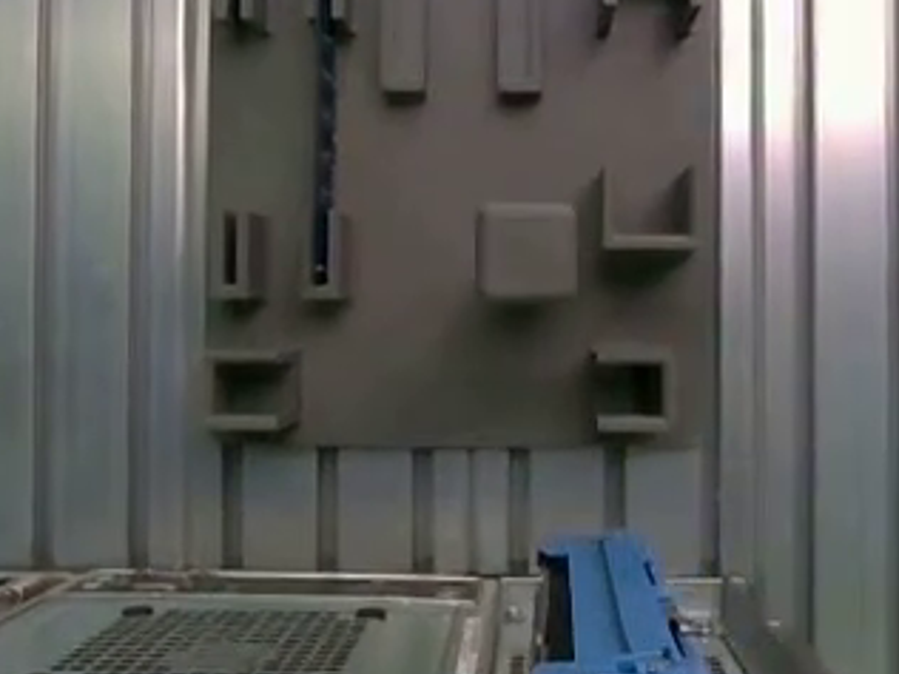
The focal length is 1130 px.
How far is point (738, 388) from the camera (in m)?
0.468
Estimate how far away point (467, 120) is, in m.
0.458
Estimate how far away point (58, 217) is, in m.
0.466
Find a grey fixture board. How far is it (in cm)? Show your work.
Position in the image: (453, 174)
Edge pixels: (209, 184), (718, 184)
Span in pixels = 718 − 209 = 509 px
Physical span ≈ 20.8 cm
Depth = focal length × physical span / span in pixels = 1130 × 20.8 / 509 = 46.2 cm
